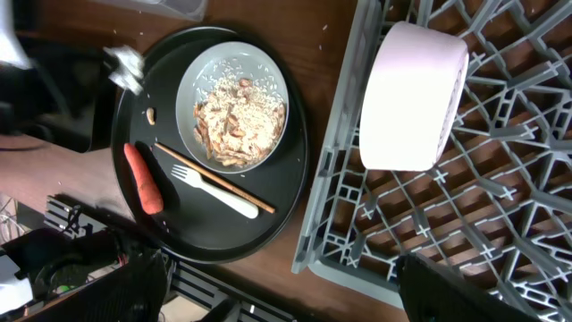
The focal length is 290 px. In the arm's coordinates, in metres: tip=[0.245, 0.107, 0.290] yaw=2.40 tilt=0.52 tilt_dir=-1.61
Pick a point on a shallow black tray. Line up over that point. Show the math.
Shallow black tray: at (199, 228)
Going straight down, the gripper lands at: (364, 181)
Offset right in the image ≈ -0.260 m
Offset up in the image ≈ -0.089 m
Image right, in the arm's axes = (cos(yaw), sin(yaw)) = (cos(2.40), sin(2.40)) = (-0.737, 0.675)
Image up, in the arm's axes = (-sin(yaw), cos(yaw)) = (-0.675, -0.737)
Move = offset right × image right + offset up × image up = -0.260 × (-0.737, 0.675) + (-0.089) × (-0.675, -0.737) = (0.252, -0.110) m
Goal = tip + move = (0.245, 0.107) + (0.252, -0.110) = (0.497, -0.003) m
Distance to move = √(0.252² + (-0.110)²) = 0.275 m
Lined up before the move (within 0.02 m)? 0.275 ≥ 0.02, so no
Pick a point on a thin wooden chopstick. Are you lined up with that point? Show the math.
Thin wooden chopstick: at (211, 175)
Going straight down, the gripper lands at: (364, 181)
Offset right in the image ≈ -0.232 m
Offset up in the image ≈ -0.001 m
Image right, in the arm's axes = (cos(yaw), sin(yaw)) = (cos(2.40), sin(2.40)) = (-0.737, 0.675)
Image up, in the arm's axes = (-sin(yaw), cos(yaw)) = (-0.675, -0.737)
Move = offset right × image right + offset up × image up = -0.232 × (-0.737, 0.675) + (-0.001) × (-0.675, -0.737) = (0.172, -0.156) m
Goal = tip + move = (0.245, 0.107) + (0.172, -0.156) = (0.417, -0.049) m
Distance to move = √(0.172² + (-0.156)²) = 0.232 m
Lined up (within 0.02 m)? 0.232 ≥ 0.02, so no
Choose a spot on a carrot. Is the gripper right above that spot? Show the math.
Carrot: at (149, 195)
Going straight down, the gripper lands at: (364, 181)
Offset right in the image ≈ -0.340 m
Offset up in the image ≈ -0.036 m
Image right, in the arm's axes = (cos(yaw), sin(yaw)) = (cos(2.40), sin(2.40)) = (-0.737, 0.675)
Image up, in the arm's axes = (-sin(yaw), cos(yaw)) = (-0.675, -0.737)
Move = offset right × image right + offset up × image up = -0.340 × (-0.737, 0.675) + (-0.036) × (-0.675, -0.737) = (0.275, -0.203) m
Goal = tip + move = (0.245, 0.107) + (0.275, -0.203) = (0.520, -0.096) m
Distance to move = √(0.275² + (-0.203)²) = 0.342 m
Lined up (within 0.02 m)? 0.342 ≥ 0.02, so no
